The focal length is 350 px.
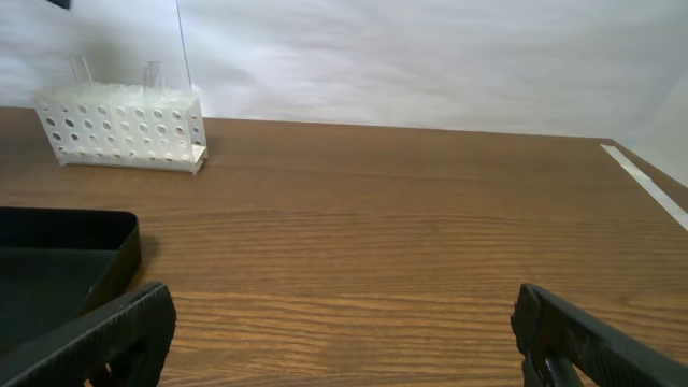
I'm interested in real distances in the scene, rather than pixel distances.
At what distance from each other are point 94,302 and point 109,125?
10.40 inches

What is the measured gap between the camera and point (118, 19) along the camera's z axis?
516mm

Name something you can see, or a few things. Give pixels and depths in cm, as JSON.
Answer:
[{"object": "white wall", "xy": [430, 54], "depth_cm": 56.0}]

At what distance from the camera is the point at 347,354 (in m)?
0.27

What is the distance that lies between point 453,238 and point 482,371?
154 mm

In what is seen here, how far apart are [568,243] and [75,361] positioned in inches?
17.88

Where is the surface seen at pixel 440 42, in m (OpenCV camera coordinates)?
(0.154, -0.242, 0.549)

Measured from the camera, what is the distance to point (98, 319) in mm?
76

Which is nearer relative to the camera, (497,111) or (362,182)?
(362,182)

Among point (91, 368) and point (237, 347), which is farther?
point (237, 347)

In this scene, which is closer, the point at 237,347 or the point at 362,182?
the point at 237,347

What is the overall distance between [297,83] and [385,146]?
0.590ft

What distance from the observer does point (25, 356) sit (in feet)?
0.20

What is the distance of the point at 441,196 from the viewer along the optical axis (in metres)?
0.46

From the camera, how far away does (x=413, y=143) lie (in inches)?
23.01

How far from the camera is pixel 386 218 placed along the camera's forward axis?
1.351 feet

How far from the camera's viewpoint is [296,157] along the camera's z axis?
1.688 feet

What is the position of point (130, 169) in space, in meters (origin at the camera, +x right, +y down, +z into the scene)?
(-0.277, -0.036, 0.459)
